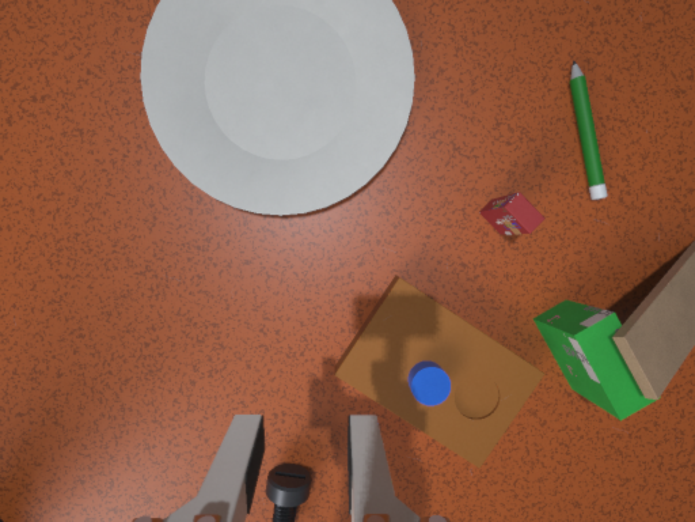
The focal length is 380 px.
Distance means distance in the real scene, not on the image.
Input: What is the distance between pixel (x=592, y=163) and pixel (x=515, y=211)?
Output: Roughly 0.106 meters.
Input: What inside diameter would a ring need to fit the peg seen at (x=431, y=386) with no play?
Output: Roughly 0.032 meters.
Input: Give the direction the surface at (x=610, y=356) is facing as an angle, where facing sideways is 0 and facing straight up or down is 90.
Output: Roughly 90 deg.
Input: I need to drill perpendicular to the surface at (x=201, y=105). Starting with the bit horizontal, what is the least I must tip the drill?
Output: Roughly 71 deg.
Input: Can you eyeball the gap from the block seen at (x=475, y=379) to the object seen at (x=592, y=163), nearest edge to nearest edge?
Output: Roughly 0.149 meters.
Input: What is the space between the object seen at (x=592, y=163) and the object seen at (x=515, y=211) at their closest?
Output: Roughly 0.069 meters.
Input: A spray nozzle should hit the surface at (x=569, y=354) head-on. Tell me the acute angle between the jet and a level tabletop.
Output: Roughly 0 deg.
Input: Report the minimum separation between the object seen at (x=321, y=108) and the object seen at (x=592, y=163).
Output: Roughly 0.135 meters.
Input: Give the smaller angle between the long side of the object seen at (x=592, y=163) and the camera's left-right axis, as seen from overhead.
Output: Roughly 77 deg.
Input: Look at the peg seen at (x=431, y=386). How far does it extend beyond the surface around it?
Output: Roughly 0.016 meters.
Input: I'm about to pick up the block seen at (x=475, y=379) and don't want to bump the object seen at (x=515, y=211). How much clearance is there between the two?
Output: Roughly 0.080 meters.
